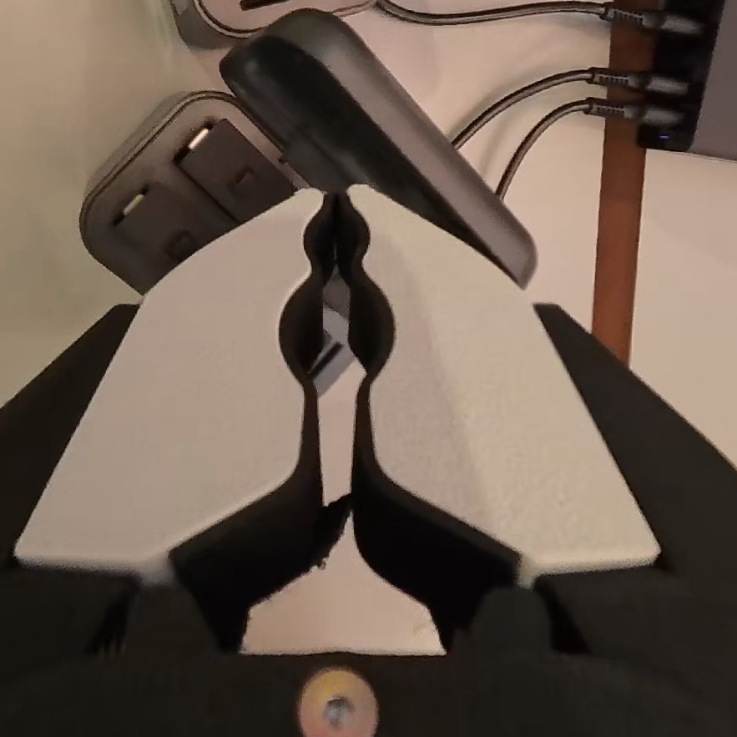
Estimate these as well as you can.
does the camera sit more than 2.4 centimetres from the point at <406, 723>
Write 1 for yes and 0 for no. 1
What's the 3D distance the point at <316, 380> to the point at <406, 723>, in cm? Roughly 12 centimetres
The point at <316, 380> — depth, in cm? Roughly 17 centimetres
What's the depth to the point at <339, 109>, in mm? Roughly 122 millimetres
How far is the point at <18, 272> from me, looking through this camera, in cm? Roughly 18 centimetres
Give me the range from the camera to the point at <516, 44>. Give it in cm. Roughly 21 centimetres
